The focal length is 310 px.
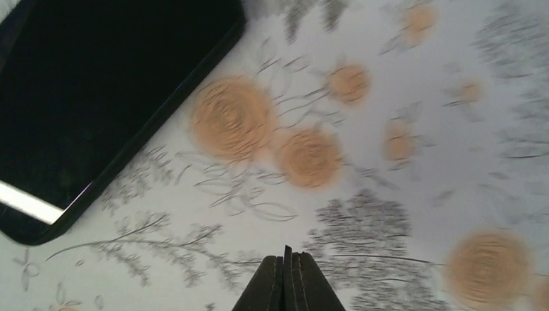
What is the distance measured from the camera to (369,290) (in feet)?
0.49

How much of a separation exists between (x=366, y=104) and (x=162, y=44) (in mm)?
96

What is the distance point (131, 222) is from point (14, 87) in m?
0.08

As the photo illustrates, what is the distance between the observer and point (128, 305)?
152mm

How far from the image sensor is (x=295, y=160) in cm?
14.6

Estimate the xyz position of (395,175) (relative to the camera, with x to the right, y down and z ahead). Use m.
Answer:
(0.058, 0.009, 0.145)

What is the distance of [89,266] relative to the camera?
0.15 m

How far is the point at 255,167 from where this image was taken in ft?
0.48

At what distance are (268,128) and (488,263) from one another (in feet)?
0.42

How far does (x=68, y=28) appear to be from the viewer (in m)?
0.14

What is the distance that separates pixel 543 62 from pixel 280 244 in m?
0.15

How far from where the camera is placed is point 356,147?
0.475 feet

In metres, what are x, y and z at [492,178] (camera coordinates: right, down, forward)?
(0.106, 0.011, 0.143)

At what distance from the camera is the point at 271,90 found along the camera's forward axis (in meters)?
0.14

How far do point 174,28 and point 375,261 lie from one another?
0.470 ft

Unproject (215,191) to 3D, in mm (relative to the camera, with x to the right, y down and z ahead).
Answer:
(-28, 17, 148)

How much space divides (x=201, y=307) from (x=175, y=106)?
0.324 feet

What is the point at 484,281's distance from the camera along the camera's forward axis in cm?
14.6
